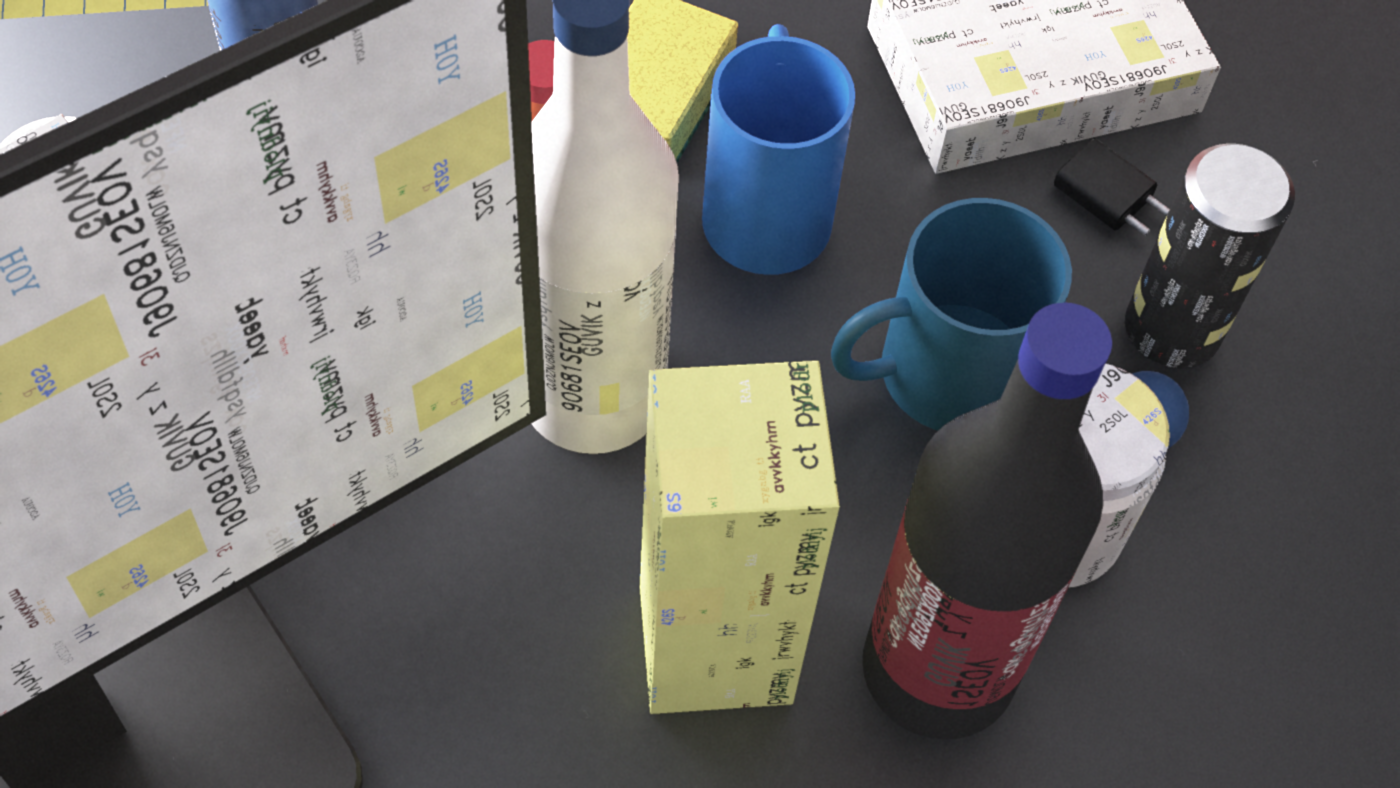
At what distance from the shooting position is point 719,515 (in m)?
0.74

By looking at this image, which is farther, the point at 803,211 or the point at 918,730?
the point at 803,211

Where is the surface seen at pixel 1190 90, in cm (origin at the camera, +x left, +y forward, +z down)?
(-27.9, 109.8, -17.3)

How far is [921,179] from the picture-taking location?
1.09 meters

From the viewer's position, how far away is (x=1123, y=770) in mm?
918

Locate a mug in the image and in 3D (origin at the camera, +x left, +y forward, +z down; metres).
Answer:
(770, 182), at (-0.036, 0.980, -0.107)

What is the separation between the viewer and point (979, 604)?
2.590ft

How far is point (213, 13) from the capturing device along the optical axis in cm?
106.4

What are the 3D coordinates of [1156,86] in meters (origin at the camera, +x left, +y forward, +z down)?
(-0.256, 1.084, -0.173)

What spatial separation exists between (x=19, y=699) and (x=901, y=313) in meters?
0.44

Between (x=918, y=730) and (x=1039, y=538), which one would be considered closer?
(x=1039, y=538)

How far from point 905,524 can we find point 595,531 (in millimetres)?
213

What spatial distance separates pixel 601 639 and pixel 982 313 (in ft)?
0.91

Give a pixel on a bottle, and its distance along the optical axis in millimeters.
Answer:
[991,538], 753 millimeters

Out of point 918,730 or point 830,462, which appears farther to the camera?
point 918,730

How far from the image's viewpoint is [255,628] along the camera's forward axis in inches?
36.37

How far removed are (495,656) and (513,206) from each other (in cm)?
28.0

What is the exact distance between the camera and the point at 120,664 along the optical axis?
0.91 metres

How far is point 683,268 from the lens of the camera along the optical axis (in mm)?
1051
